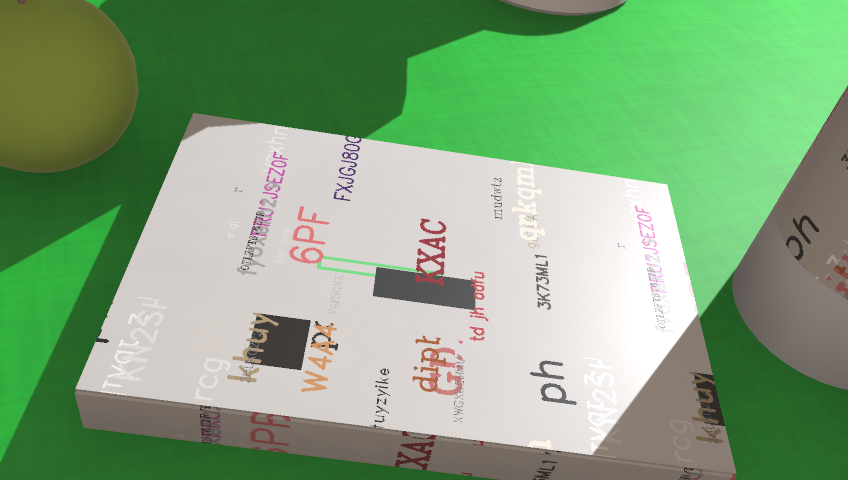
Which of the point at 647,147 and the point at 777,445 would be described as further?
the point at 647,147

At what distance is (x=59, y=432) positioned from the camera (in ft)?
0.816

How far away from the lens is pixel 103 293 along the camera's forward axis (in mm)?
288

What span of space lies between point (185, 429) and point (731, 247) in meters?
0.236

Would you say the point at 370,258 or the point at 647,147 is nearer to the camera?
the point at 370,258

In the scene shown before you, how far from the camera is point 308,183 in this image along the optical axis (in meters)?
0.315

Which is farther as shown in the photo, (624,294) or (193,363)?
(624,294)

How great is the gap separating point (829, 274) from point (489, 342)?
12.0 cm

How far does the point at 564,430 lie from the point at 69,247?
0.614 feet

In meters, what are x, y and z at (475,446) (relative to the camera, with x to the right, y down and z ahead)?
(0.015, 0.062, 0.247)

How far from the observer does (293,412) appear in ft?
0.798

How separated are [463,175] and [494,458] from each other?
0.404ft

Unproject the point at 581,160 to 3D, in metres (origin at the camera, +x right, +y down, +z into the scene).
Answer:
(0.073, -0.037, 0.382)

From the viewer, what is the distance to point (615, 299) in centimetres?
29.5

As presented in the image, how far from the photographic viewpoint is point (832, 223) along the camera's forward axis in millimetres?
277

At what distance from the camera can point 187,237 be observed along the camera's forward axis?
28.6 centimetres

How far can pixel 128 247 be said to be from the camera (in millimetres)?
304
